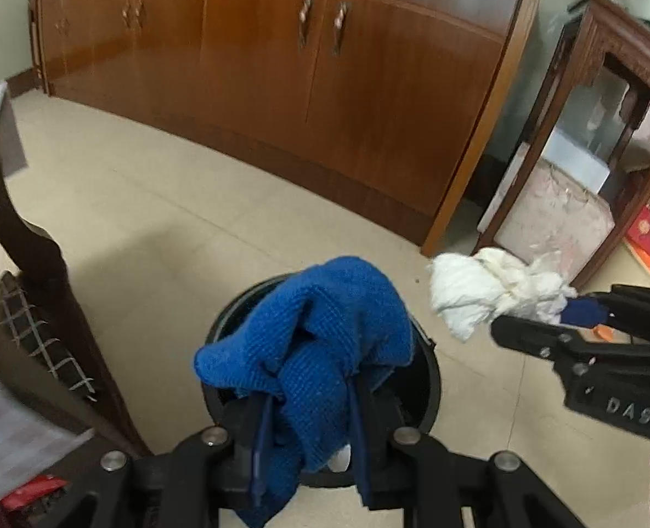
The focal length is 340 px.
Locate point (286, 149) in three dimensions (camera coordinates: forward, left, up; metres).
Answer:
(0.883, 0.103, 0.317)

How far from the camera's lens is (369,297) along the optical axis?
103 millimetres

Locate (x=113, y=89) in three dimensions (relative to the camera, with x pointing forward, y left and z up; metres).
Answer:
(1.085, 0.888, 0.771)

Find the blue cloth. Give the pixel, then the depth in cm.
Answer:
(319, 330), 9.3 cm

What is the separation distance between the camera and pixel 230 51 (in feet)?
2.490

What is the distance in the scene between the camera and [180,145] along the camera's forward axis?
1.037 metres

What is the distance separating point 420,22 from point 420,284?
586 mm

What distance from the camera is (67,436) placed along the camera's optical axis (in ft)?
0.343

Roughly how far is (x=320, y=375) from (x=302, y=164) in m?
0.862

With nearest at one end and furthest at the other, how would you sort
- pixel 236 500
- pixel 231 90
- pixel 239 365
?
pixel 236 500
pixel 239 365
pixel 231 90

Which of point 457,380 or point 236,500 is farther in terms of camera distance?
point 457,380

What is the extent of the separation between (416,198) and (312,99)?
348 millimetres

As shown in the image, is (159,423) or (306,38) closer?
(159,423)

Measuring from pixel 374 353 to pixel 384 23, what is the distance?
703mm

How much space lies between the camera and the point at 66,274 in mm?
506

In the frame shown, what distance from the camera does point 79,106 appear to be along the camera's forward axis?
1268 millimetres

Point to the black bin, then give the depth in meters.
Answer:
[429, 380], 0.330 meters

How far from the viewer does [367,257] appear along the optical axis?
80.1cm

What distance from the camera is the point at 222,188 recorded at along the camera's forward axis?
895mm
